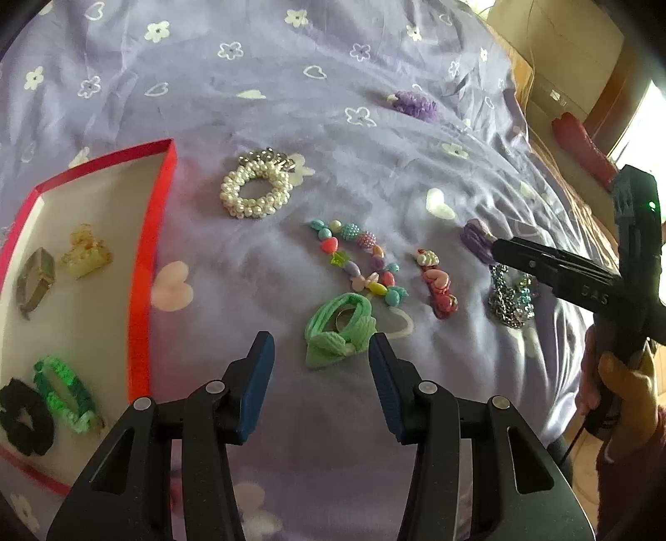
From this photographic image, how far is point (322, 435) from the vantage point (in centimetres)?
11.6

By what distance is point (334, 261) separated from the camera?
178 millimetres

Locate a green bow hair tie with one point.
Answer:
(339, 329)

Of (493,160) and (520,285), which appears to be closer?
(520,285)

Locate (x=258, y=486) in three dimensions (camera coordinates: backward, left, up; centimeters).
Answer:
(-9.3, 3.1, -10.6)

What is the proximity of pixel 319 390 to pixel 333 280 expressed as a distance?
0.073 metres

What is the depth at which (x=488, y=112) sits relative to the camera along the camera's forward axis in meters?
0.461

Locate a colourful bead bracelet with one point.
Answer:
(362, 260)

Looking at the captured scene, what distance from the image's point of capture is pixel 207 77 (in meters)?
0.261

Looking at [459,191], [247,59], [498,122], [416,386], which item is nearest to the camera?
[416,386]

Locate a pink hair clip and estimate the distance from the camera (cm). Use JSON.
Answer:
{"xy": [438, 285], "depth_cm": 17.4}

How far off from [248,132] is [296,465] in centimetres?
28.4

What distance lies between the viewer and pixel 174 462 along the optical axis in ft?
0.308

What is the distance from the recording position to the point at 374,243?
0.613 ft

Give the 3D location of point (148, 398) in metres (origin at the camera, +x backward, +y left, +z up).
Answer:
(-0.065, 0.059, -0.042)

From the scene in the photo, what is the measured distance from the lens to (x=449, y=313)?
6.73 inches

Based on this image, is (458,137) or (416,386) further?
(458,137)

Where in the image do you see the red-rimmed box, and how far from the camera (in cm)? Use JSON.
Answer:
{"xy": [144, 266], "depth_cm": 13.2}

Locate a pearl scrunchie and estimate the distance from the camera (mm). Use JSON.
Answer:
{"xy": [255, 189], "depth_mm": 198}

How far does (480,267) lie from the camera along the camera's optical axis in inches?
7.94

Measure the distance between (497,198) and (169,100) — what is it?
44.8 cm

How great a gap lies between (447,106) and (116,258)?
645mm
